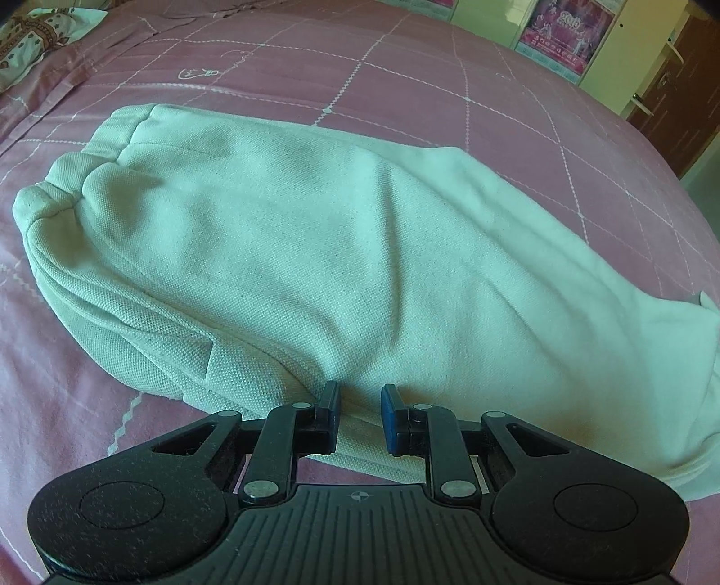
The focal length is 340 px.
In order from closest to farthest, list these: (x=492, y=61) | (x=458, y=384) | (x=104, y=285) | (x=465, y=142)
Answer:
1. (x=104, y=285)
2. (x=458, y=384)
3. (x=465, y=142)
4. (x=492, y=61)

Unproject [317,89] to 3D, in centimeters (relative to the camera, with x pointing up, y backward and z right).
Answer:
(24.9, -31.8, -4.6)

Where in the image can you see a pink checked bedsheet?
(405, 76)

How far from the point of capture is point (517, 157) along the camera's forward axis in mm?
333

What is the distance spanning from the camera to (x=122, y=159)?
0.171 metres

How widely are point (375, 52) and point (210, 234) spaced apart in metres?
0.426

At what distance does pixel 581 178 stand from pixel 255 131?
403 millimetres

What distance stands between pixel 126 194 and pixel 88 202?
26 mm

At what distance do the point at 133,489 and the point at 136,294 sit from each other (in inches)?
4.35

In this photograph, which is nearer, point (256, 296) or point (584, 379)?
point (256, 296)

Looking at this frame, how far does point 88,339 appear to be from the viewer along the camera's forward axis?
132 millimetres

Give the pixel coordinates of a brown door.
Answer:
(675, 90)

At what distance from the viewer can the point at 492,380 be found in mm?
179

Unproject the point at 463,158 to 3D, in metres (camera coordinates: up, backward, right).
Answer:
(0.136, -0.267, 0.091)

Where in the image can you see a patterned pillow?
(32, 35)

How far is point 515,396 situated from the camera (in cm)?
17.8

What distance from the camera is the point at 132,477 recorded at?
0.182 ft

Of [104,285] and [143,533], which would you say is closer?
[143,533]

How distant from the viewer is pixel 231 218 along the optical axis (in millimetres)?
188

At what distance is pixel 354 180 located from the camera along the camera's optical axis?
0.695ft
